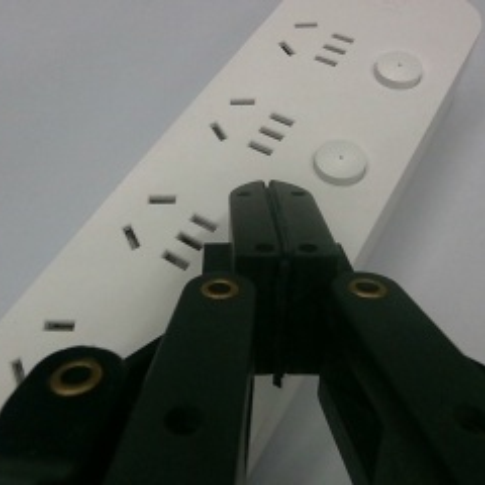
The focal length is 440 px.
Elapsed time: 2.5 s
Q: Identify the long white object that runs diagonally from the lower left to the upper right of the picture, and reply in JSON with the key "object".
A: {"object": "power strip"}
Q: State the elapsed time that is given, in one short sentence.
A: The elapsed time is 2.5 s.
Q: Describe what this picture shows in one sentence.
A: A black robotic gripper is positioned over a white power strip with several sockets and round buttons, lying on a plain greyish surface.
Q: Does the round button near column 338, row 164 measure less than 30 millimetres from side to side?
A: Yes.
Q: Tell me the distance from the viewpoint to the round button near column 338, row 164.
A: 121 millimetres, roughly.
